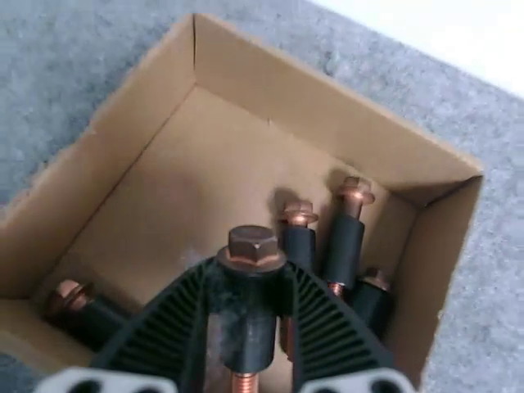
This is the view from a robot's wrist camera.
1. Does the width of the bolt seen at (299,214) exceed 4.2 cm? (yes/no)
no
